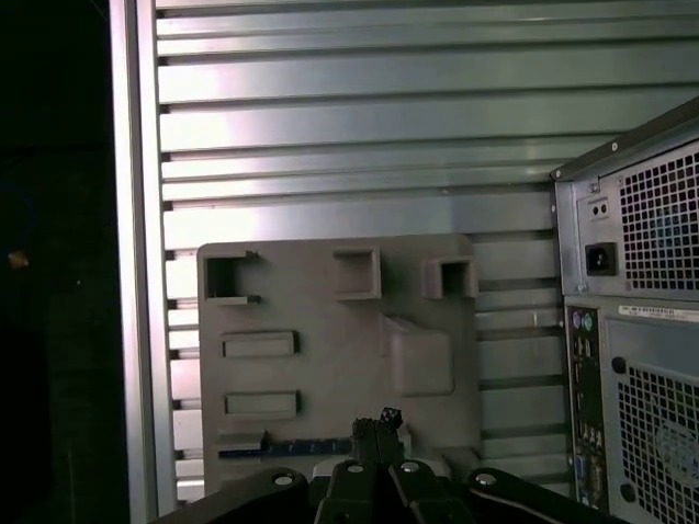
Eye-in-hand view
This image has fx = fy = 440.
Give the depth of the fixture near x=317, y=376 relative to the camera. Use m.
About 0.34 metres from the camera.
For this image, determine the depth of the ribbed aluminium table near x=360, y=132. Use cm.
The depth is 35 centimetres.
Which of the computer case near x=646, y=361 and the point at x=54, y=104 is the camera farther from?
The point at x=54, y=104 is further.
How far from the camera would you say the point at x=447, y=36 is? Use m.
That's 0.36 metres.
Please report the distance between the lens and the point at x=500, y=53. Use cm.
It's about 36 centimetres away.
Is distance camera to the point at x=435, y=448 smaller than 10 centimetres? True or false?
false
